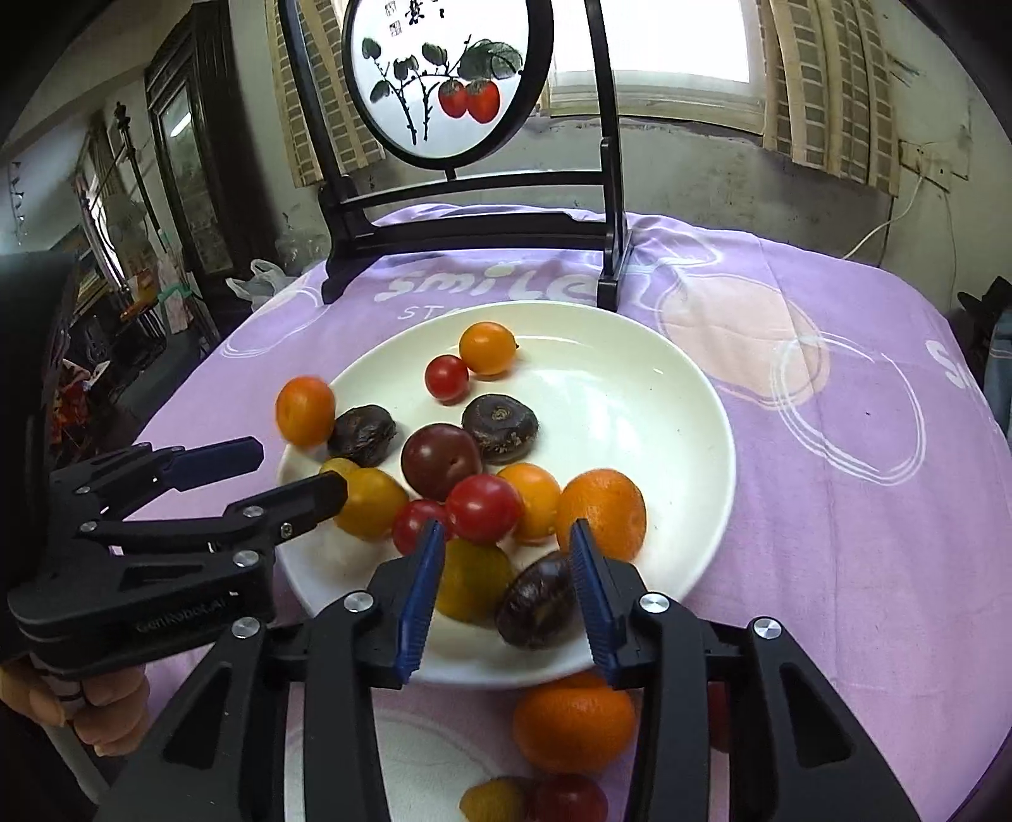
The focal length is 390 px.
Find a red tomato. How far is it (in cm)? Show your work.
Pixel: (482, 503)
Edge pixels: (456, 534), (508, 483)
Size in the image = √((508 - 456)² + (534 - 483)²) = 73 px
Physical size ≈ 2.8 cm
Distance = focal length · physical size / size in the image = 390 · 2.8 / 73 = 15.0 cm
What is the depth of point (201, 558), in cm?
7.5
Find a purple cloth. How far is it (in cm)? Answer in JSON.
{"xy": [796, 329], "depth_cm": 25.3}
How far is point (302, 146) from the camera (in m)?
0.735
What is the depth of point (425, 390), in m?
0.275
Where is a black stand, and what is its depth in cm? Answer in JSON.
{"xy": [360, 241], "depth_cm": 44.7}
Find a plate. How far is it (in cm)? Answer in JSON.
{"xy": [617, 398], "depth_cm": 23.8}
